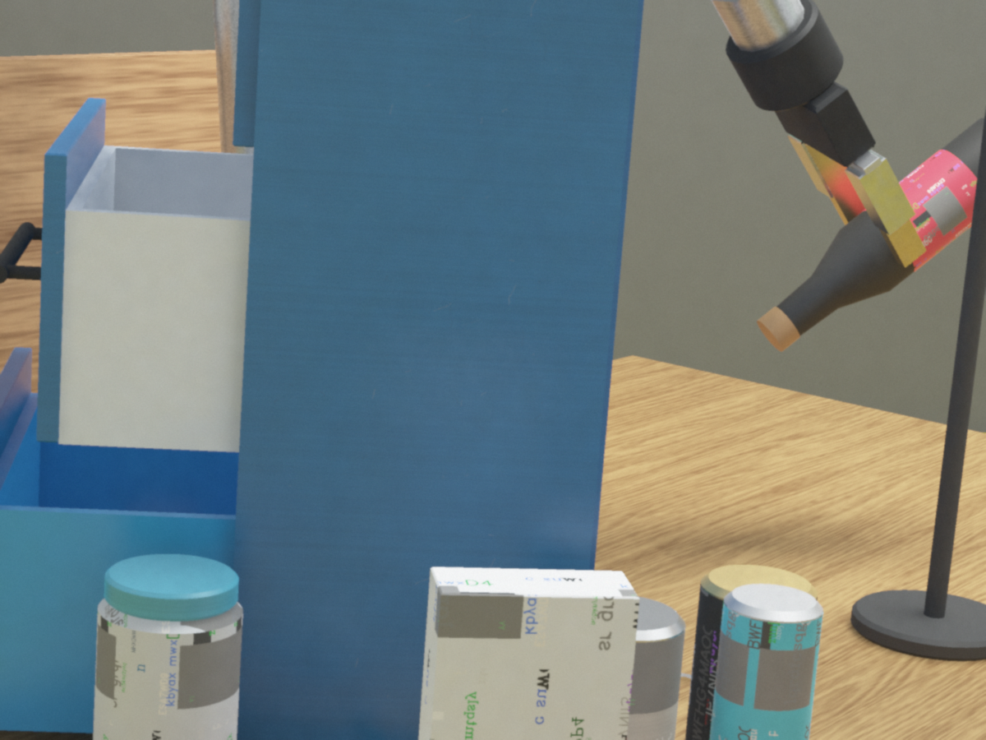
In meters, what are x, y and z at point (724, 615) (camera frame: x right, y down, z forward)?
(0.124, 0.131, 1.175)

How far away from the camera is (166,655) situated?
44.98 inches

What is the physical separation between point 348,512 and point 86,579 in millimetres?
152

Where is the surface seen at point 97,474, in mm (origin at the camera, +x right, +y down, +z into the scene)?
(-268, 71, 1488)

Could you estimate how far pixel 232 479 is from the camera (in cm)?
149.7

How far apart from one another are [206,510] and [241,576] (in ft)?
0.911

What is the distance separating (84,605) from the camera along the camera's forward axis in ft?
4.056

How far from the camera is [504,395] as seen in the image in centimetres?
121.9

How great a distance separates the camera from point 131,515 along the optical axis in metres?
1.227

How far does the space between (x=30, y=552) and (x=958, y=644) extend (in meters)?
0.639

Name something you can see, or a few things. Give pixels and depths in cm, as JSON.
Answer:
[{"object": "bottle", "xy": [868, 251], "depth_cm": 163.7}]

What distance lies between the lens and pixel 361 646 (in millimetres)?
1245

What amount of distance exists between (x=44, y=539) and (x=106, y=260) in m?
0.162

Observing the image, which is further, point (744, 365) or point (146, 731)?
point (744, 365)

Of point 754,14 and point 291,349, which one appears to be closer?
point 291,349

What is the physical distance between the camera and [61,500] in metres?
1.489

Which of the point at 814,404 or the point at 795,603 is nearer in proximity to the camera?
the point at 795,603

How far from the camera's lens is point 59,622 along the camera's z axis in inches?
48.71
